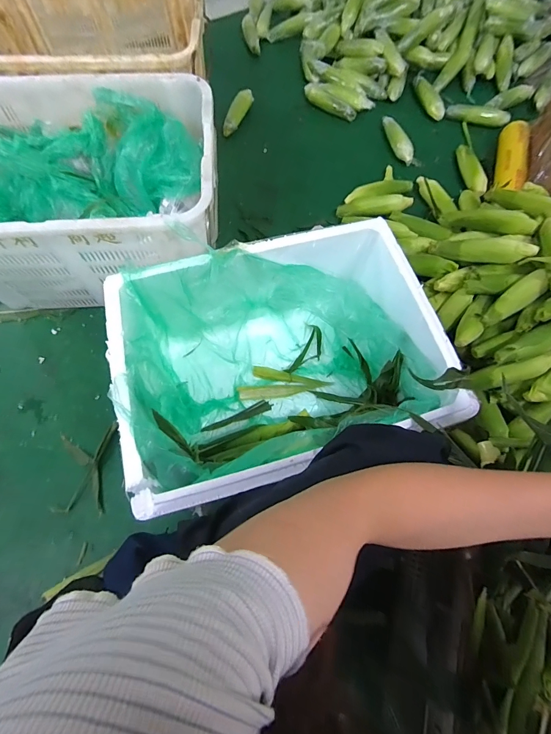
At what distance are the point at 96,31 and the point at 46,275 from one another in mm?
916

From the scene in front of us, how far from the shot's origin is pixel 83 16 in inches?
42.97

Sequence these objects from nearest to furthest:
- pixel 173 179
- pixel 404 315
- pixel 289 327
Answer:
1. pixel 404 315
2. pixel 173 179
3. pixel 289 327

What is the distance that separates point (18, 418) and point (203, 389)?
47.5 centimetres

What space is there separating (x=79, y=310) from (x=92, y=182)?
0.346 metres

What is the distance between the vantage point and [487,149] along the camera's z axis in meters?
1.232

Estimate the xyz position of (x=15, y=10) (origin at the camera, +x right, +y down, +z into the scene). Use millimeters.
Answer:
(-806, -1108, 1077)

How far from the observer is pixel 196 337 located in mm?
919

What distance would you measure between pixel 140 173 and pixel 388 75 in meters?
1.076

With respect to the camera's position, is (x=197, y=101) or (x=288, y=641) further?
(x=197, y=101)

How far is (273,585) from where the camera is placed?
0.190m

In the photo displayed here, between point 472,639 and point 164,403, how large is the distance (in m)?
0.630

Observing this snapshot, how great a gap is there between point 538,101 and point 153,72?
1349 mm

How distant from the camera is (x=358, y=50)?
52.43 inches

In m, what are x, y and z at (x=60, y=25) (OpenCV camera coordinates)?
(-0.687, -1.092, 1.111)

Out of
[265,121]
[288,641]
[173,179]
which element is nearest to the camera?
[288,641]

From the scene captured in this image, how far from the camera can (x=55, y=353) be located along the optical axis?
0.951 metres

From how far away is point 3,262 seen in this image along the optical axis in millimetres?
781

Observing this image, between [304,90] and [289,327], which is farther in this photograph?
[304,90]

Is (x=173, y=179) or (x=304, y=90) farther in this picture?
(x=304, y=90)

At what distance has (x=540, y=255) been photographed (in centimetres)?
83.6

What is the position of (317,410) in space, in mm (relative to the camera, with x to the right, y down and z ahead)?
(108, 110, 887)

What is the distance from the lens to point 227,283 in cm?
75.9
